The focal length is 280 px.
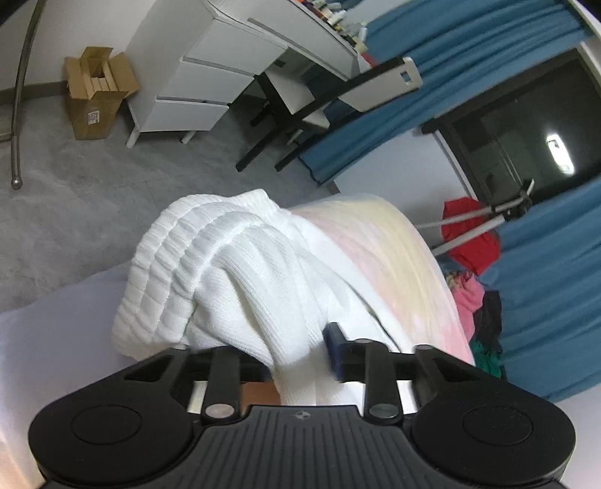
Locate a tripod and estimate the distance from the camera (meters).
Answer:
[488,222], 1.087 meters

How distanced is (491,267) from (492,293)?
0.566ft

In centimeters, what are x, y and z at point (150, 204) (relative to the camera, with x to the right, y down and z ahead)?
(-56.9, -22.4, 92.3)

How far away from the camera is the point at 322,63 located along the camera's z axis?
1.05m

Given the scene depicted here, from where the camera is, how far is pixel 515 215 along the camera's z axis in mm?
991

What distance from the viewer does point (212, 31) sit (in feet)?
1.87

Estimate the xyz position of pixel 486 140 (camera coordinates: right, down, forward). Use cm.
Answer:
(121.3, -82.8, 145.6)

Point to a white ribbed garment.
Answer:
[232,277]

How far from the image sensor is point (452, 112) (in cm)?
149.9

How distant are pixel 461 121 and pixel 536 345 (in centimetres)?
169.0

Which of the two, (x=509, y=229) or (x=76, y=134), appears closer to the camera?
(x=76, y=134)

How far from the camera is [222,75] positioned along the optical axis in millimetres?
811

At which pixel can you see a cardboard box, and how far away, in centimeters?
[95,94], 60.5 centimeters

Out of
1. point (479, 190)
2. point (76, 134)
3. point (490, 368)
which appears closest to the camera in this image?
point (76, 134)

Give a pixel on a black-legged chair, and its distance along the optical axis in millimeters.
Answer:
(293, 108), 1150 millimeters

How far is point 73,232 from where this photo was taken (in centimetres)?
66.2

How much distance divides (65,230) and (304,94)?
1.31 m

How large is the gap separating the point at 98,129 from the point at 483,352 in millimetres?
2142

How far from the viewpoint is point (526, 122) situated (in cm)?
126.0

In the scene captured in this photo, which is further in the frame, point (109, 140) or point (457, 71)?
point (457, 71)

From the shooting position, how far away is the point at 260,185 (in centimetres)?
145.4
